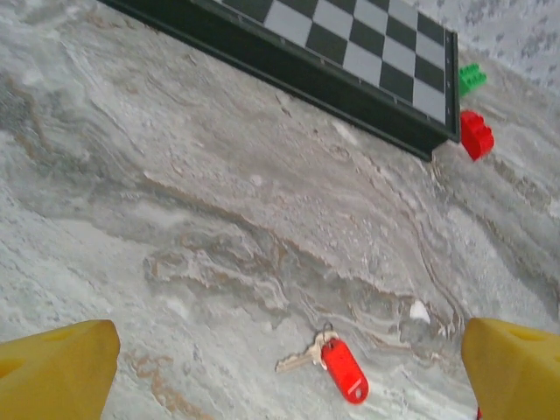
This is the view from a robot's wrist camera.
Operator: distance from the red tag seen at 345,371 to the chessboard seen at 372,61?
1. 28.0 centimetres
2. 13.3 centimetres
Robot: 1
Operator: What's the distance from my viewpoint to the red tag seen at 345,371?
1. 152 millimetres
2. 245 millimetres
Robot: 2
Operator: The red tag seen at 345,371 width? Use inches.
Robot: 0.9 inches
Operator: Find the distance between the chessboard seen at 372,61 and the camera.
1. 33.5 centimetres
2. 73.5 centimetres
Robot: 1
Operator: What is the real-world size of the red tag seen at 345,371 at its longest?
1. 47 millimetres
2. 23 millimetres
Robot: 1
